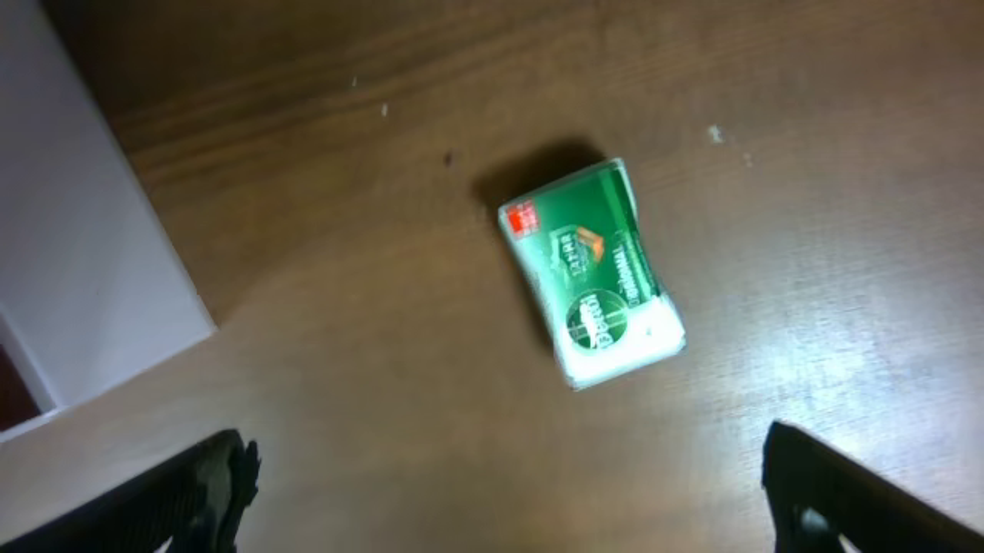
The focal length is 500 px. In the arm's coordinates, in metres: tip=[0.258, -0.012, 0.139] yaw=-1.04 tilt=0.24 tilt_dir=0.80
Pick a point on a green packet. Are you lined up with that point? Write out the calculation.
Green packet: pixel (569, 225)
Going straight down, the gripper lands at: (509, 285)
Gap right in the image ≈ 0.025 m
Gap up in the image ≈ 0.033 m
Image right, in the arm's axes = (cos(yaw), sin(yaw)) = (cos(-1.04), sin(-1.04)) = (0.506, -0.862)
Image up, in the arm's axes = (-sin(yaw), cos(yaw)) = (0.862, 0.506)
Move = gap right × image right + gap up × image up = 0.025 × (0.506, -0.862) + 0.033 × (0.862, 0.506) = (0.041, -0.005) m
Goal = tip + move = (0.258, -0.012) + (0.041, -0.005) = (0.299, -0.017) m
Distance to move = √(0.041² + (-0.005)²) = 0.041 m
Lined up (within 0.02 m)? 0.041 ≥ 0.02, so no
